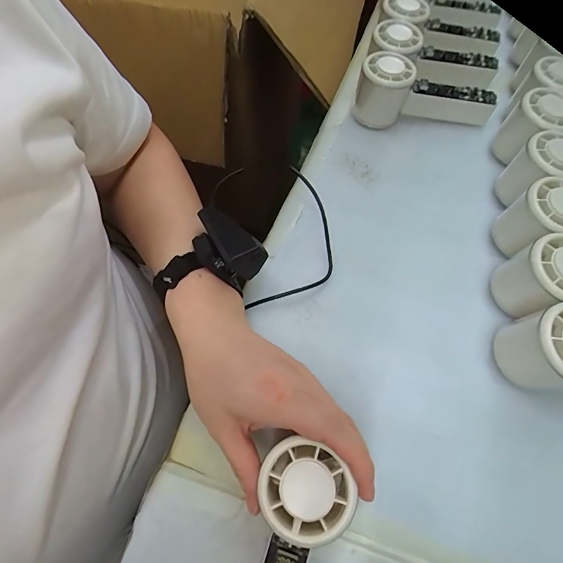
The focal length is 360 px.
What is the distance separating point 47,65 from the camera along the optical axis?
19.3 cm

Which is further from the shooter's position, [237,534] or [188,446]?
[188,446]

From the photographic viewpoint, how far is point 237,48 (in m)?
0.42

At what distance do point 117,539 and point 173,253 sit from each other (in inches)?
10.54

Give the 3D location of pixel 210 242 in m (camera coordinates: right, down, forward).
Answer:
(-0.055, -0.030, 0.279)

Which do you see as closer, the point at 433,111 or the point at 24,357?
the point at 24,357

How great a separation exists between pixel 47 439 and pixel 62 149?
168mm

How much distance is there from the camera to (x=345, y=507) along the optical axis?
0.671 feet

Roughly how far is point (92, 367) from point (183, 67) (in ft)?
1.15

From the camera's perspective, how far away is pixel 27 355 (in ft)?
0.64

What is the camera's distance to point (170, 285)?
0.922 feet

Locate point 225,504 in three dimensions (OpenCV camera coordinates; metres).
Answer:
(-0.040, 0.157, 0.255)

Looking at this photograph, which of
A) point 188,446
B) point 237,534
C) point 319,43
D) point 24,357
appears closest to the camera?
point 24,357

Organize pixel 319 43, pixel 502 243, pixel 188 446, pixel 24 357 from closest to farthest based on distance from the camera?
pixel 24 357 < pixel 188 446 < pixel 502 243 < pixel 319 43

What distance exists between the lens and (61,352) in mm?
210

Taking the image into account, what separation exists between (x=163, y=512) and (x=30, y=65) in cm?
28.6

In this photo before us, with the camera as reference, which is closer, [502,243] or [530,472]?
[530,472]

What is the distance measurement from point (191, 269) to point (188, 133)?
25.4 centimetres

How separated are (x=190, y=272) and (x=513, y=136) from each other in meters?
0.35

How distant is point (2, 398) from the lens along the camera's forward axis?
188mm

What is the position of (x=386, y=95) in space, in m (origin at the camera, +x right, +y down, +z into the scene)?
(0.111, -0.197, 0.382)

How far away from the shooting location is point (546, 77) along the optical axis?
13.95 inches

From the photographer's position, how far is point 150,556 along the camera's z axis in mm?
243
